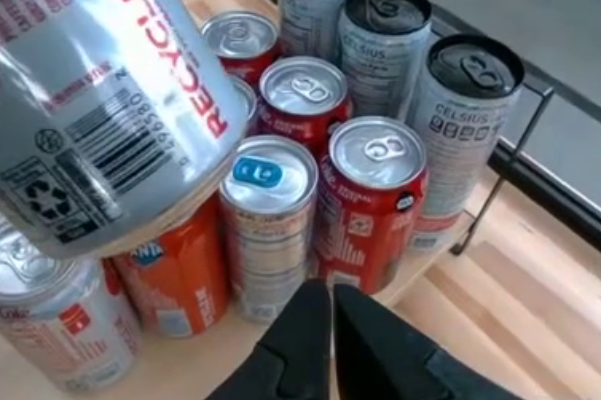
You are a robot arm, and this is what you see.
**Question:** If the silver Diet Coke can at x=19, y=29 and the silver-topped can at x=268, y=187 were packed in a box in reverse order from how the photo shows them, which side would the silver-topped can at x=268, y=187 be on, left or right?
A) right
B) left
**Answer:** B

**Question:** Where should a highlight box go to cover the orange can at x=172, y=270, right or left?
A) left
B) right
**Answer:** A

**Question:** With image x growing to the right, if the target is the silver Diet Coke can at x=19, y=29 and the gripper is at the Coca-Cola can at x=303, y=85, is the error (target x minus gripper x) positive or negative?
A) negative
B) positive
**Answer:** A

**Question:** In 'the silver-topped can at x=268, y=187 is ___ the camera than the silver Diet Coke can at x=19, y=29', which phrase, farther from or closer to, would make the sentence wrong?
A) farther from
B) closer to
**Answer:** B

**Question:** Would light from a torch held at the orange can at x=172, y=270 have to travel left or right across the picture to reach the Coca-Cola can at x=303, y=85?
A) right
B) left
**Answer:** A

